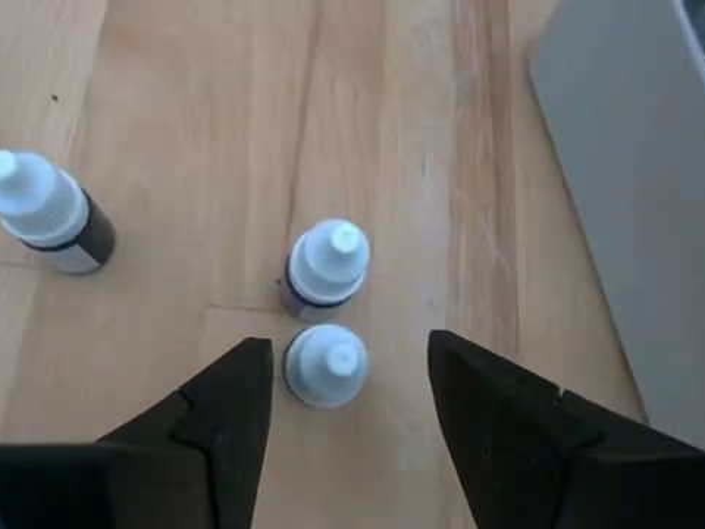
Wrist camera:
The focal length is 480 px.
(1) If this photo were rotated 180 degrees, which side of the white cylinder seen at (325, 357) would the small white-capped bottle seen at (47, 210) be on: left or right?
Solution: right
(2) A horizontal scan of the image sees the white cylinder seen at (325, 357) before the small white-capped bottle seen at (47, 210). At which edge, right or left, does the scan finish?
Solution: left
